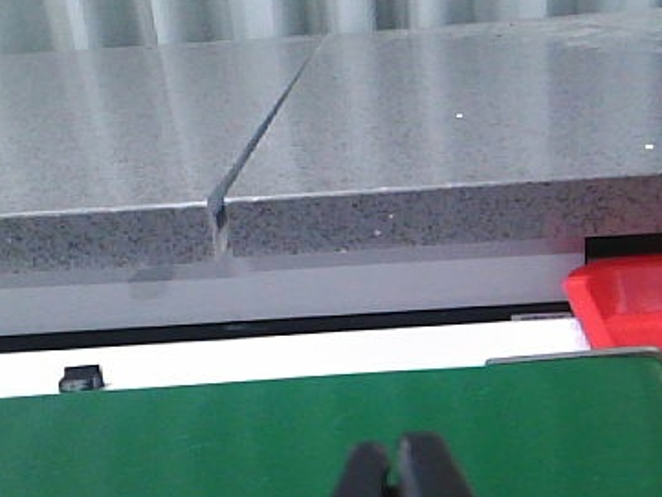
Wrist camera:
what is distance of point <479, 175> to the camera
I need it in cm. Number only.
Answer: 53.8
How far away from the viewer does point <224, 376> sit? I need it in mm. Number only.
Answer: 534
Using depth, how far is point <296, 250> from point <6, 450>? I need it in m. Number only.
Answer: 0.224
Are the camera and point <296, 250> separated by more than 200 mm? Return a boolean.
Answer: true
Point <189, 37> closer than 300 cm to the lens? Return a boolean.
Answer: true
